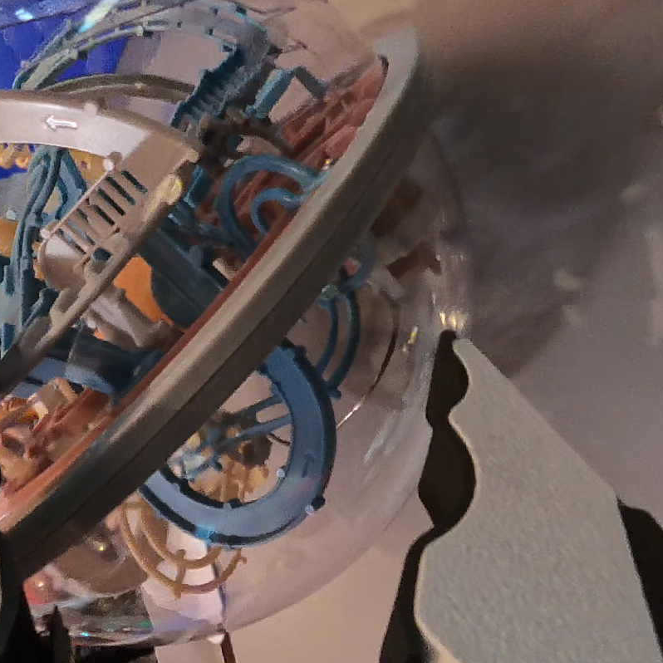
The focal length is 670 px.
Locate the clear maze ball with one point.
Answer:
[107, 291]

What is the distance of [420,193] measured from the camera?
14.4 cm

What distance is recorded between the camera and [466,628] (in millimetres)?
72

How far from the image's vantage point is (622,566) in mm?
83

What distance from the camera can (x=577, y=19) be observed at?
0.198m

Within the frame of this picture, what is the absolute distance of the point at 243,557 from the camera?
132 mm

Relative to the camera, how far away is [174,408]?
3.90 inches
